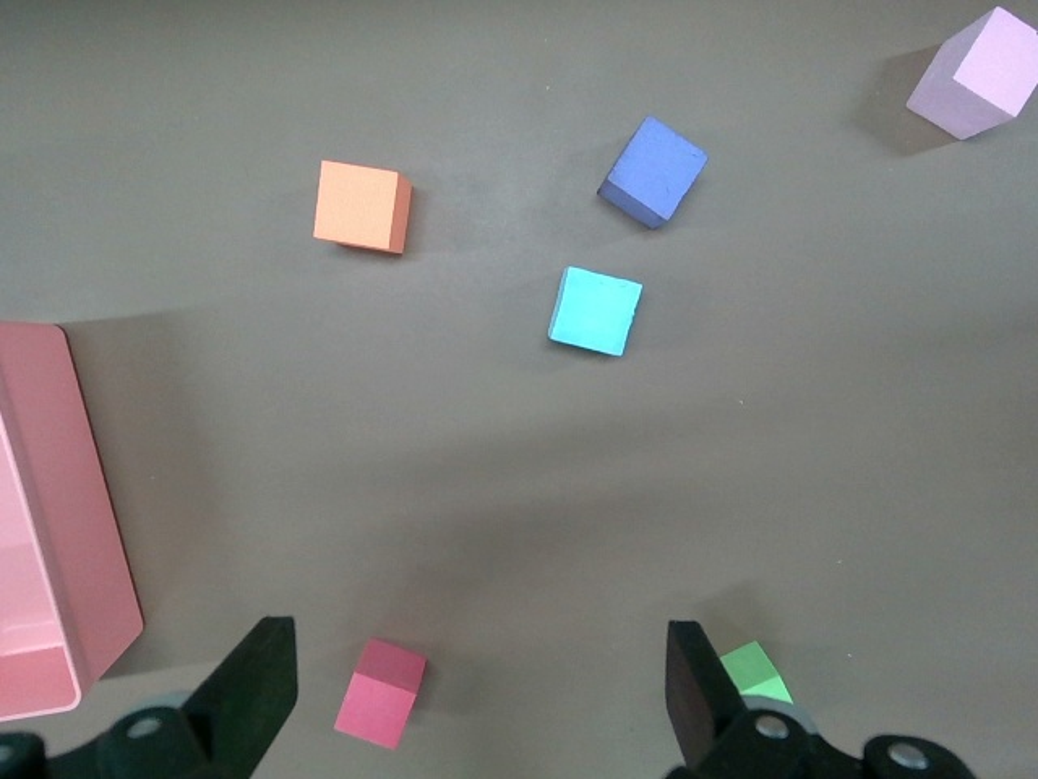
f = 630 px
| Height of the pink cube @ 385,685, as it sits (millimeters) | 58 |
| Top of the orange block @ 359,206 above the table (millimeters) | 62 |
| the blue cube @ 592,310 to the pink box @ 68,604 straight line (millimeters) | 479 |
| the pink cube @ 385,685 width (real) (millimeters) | 57 |
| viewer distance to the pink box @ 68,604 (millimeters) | 498 |
